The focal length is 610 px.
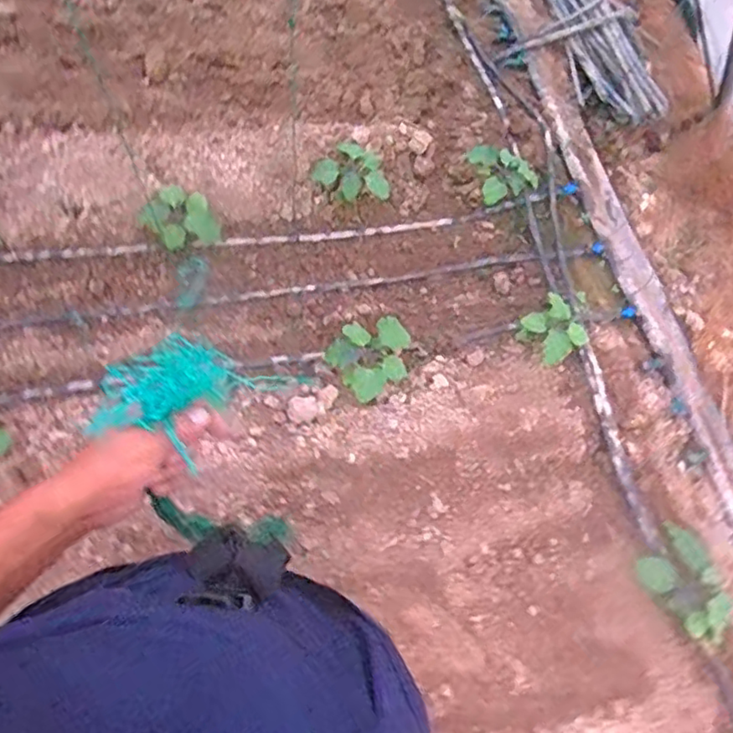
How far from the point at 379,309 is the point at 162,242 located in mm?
638

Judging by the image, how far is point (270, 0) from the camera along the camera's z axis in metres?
2.06

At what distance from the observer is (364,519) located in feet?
4.95

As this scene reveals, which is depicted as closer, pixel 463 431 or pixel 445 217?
pixel 463 431

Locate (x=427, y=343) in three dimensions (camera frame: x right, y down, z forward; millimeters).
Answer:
(173, -67, 1723)

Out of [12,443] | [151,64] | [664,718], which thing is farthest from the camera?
[151,64]

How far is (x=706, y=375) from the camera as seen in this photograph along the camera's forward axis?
176.2cm

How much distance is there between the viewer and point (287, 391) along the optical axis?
1597mm

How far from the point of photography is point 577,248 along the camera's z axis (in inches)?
74.02

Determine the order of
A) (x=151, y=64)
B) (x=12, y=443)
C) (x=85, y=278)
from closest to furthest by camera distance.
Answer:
(x=12, y=443), (x=85, y=278), (x=151, y=64)

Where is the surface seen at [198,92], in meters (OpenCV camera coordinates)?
(-0.537, -0.875, 1.935)

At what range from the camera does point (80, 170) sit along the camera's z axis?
1.77 m

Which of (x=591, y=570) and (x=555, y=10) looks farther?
(x=555, y=10)

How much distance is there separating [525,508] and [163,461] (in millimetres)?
1228

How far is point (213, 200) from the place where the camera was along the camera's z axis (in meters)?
1.72

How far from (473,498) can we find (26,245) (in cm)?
139.9

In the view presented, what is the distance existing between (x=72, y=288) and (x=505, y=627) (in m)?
1.46

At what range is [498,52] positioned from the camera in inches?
81.64

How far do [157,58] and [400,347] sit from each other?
123.2 cm

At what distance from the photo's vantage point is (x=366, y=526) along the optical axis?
150.7 centimetres

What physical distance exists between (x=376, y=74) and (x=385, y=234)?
60.3cm

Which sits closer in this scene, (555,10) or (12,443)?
(12,443)

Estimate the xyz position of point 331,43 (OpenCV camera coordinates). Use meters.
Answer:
(-0.117, -1.078, 2.019)
